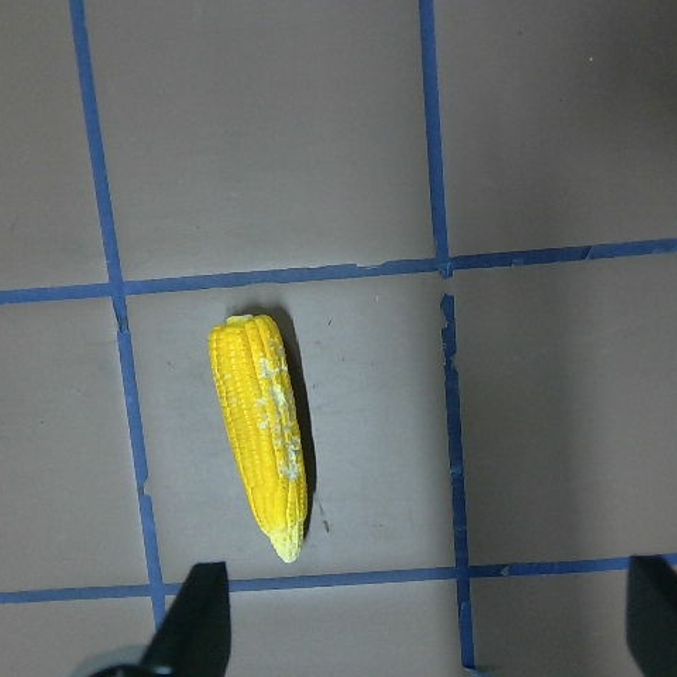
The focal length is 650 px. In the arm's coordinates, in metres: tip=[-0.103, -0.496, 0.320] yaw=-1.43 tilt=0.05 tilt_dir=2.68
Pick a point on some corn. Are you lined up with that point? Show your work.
Corn: at (250, 373)
Spot straight below the gripper: (402, 353)
Offset right in the image ≈ -0.102 m
Offset up in the image ≈ -0.006 m
Image right, in the arm's axes = (cos(yaw), sin(yaw)) = (cos(-1.43), sin(-1.43)) = (0.140, -0.990)
Image up, in the arm's axes = (-sin(yaw), cos(yaw)) = (0.990, 0.140)
Move = offset right * image right + offset up * image up = -0.102 * (0.140, -0.990) + (-0.006) * (0.990, 0.140) = (-0.020, 0.100) m
New position = tip + move = (-0.103, -0.496) + (-0.020, 0.100) = (-0.123, -0.396) m
Distance to move = sqrt((-0.020)^2 + 0.100^2) = 0.102 m
Lined up (within 0.02 m)? 0.102 >= 0.02, so no
